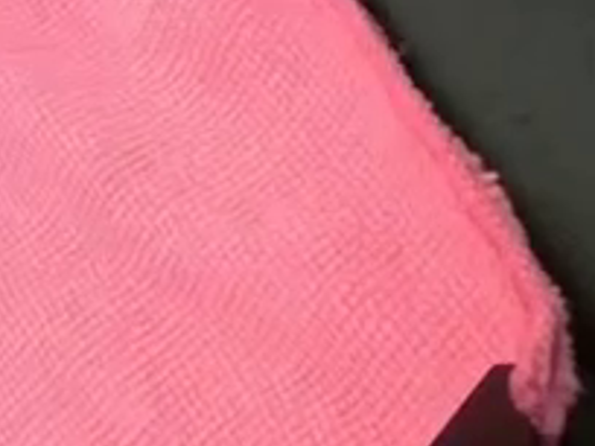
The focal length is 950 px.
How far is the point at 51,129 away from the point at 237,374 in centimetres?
5.1

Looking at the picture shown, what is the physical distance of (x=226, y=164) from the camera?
0.144 m

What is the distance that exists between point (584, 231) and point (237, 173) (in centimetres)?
5.2

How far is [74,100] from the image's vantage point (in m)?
0.156

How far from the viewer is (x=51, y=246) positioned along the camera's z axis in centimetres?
15.3

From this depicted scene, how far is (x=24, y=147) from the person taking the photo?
0.158 meters

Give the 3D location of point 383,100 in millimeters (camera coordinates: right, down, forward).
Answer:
(13, -18, 138)

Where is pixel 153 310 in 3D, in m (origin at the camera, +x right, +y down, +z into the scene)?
(-0.021, 0.013, 0.145)

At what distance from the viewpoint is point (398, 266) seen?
0.432ft

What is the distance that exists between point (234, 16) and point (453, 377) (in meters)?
0.064

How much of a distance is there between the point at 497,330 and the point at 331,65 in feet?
0.153

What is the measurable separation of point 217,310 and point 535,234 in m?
0.048

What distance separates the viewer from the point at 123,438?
143 millimetres

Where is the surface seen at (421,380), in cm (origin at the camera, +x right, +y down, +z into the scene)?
(1.7, 2.2, 12.8)

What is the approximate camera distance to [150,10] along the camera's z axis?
0.502 feet

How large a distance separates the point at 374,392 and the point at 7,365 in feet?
0.196

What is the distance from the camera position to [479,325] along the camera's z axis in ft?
0.412

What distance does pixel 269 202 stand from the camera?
14.1 centimetres
